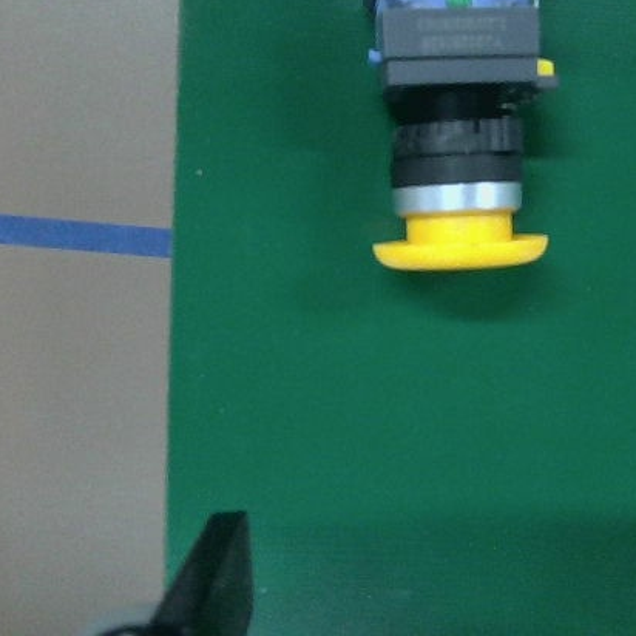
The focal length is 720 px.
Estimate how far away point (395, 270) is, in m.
0.18
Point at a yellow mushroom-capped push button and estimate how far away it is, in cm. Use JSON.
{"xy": [460, 241], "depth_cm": 15.4}
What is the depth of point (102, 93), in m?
0.24
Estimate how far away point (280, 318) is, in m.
0.18
